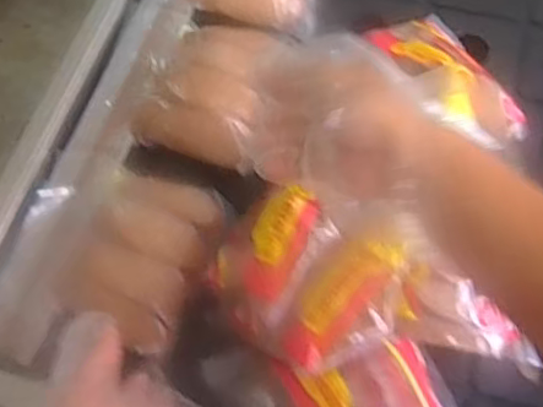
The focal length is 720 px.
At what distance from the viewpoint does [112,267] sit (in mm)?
538

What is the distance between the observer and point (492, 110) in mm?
567

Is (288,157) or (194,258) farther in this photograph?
(194,258)

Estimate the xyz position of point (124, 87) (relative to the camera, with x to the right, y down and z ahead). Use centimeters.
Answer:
(-13.2, -10.4, 64.1)

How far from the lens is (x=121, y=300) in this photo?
0.534 metres

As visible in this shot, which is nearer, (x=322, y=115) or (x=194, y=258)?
(x=322, y=115)

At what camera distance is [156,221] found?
55.9cm

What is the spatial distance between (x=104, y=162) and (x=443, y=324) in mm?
299

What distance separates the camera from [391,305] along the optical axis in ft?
1.680

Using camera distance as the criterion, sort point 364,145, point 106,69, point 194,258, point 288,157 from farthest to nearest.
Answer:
point 106,69, point 194,258, point 288,157, point 364,145

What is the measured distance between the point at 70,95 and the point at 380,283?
12.32 inches

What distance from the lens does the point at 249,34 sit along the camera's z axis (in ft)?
2.133

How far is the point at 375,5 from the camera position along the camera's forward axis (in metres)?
0.714

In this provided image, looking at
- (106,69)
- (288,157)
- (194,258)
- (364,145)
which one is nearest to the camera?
(364,145)

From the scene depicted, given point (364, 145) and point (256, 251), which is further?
point (256, 251)

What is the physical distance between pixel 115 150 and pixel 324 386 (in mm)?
266

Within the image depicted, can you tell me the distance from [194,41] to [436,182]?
35.6 cm

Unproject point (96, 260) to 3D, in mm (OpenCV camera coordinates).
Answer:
(-130, 42, 536)

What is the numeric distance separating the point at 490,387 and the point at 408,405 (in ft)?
0.239

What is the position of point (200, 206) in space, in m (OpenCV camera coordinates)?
(-0.057, 0.002, 0.581)

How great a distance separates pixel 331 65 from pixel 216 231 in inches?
8.52

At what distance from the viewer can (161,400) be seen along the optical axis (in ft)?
1.623

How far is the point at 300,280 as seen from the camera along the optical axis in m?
0.500
